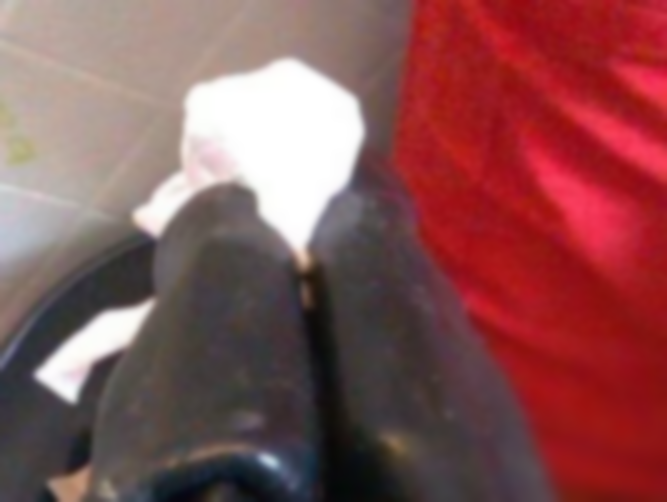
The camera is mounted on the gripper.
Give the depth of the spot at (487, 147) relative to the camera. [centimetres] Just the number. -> 33.0
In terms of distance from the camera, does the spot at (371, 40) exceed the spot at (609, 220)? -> yes
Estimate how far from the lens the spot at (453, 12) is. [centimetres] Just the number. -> 29.5
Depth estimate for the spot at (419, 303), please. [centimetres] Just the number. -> 6.6
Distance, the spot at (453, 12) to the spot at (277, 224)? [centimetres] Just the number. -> 24.2
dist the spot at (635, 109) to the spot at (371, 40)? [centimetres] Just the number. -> 17.2
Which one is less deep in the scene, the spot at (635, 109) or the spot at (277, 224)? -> spot at (277, 224)
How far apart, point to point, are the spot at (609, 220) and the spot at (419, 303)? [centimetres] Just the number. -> 30.0
